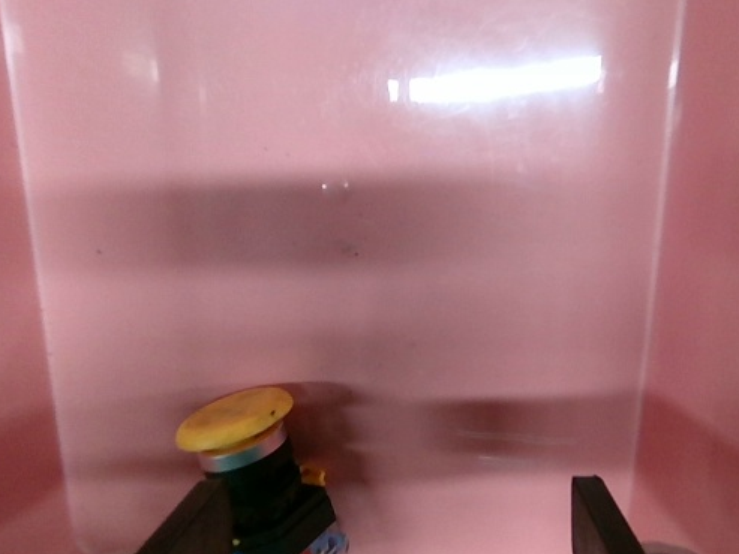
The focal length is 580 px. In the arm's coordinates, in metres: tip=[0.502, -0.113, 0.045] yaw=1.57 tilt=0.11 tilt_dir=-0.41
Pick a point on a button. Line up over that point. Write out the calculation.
Button: at (267, 509)
Where the gripper would land: (414, 411)
Offset right in the picture ≈ -0.047 m
Offset up in the picture ≈ -0.021 m
Picture right, in the arm's axes = (cos(yaw), sin(yaw)) = (cos(1.57), sin(1.57)) = (0.001, 1.000)
Picture up, in the arm's axes = (-sin(yaw), cos(yaw)) = (-1.000, 0.001)
Move = offset right × picture right + offset up × picture up = -0.047 × (0.001, 1.000) + (-0.021) × (-1.000, 0.001) = (0.021, -0.047) m
Goal = tip + move = (0.502, -0.113) + (0.021, -0.047) = (0.523, -0.160) m
Length of the move = √(0.021² + (-0.047)²) = 0.051 m
Lined up to begin with (within 0.02 m)? 0.051 ≥ 0.02, so no
